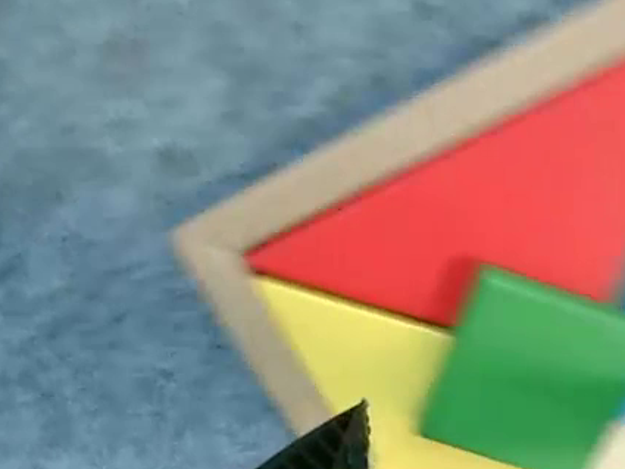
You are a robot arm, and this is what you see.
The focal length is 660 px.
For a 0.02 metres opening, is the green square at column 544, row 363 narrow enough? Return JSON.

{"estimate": false}

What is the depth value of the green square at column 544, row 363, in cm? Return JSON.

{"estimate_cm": 11.9}

